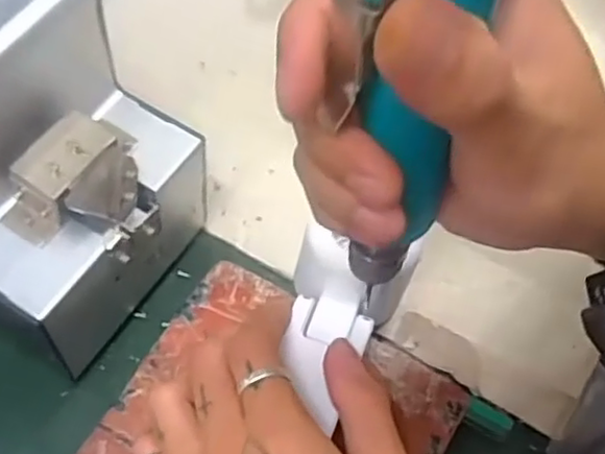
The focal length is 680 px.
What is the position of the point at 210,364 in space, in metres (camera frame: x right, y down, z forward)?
(-0.038, 0.057, 0.271)

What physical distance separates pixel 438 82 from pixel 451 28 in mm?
12

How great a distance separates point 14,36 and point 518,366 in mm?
296

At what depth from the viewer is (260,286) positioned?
34.6 cm

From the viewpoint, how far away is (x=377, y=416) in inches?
10.58

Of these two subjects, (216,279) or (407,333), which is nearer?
(216,279)

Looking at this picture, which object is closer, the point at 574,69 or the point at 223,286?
the point at 574,69

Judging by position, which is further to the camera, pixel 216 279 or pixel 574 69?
pixel 216 279

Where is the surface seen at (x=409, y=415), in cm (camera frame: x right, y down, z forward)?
(5.1, 9.0, 31.4)

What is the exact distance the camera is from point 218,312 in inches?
13.16

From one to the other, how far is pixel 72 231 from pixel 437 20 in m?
0.201

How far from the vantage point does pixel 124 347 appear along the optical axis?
361mm

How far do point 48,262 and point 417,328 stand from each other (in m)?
0.203

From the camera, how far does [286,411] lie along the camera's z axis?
0.813 ft

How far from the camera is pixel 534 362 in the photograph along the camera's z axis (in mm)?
376

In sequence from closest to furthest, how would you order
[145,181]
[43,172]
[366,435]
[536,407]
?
[366,435], [43,172], [145,181], [536,407]

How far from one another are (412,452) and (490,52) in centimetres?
19.6

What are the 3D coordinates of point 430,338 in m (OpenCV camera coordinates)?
(0.071, 0.064, 0.381)

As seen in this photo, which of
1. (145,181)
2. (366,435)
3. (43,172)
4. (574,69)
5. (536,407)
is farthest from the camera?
(536,407)

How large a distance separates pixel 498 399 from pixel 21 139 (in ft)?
0.911

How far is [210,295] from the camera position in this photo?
13.34 inches

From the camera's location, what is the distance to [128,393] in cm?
30.8

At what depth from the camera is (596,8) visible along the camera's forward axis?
529mm
